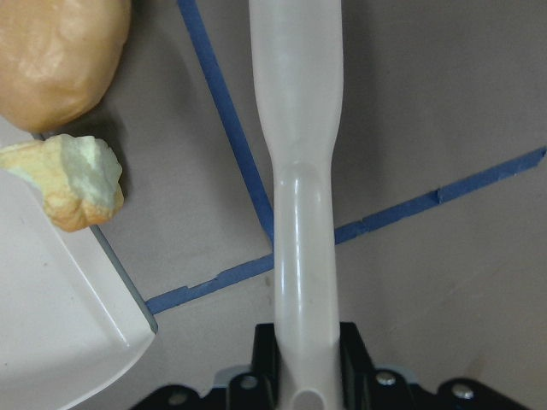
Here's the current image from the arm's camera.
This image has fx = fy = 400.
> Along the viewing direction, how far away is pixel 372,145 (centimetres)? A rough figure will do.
Pixel 372,145 sits about 25 centimetres away.
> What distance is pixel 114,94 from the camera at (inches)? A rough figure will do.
9 inches from the camera.
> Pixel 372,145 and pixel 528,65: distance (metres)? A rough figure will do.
Approximately 0.11 metres.
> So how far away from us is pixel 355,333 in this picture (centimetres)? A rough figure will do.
15 centimetres from the camera.
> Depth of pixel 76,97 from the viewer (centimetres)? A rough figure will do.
Depth: 20 centimetres.
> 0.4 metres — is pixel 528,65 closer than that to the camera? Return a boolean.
true
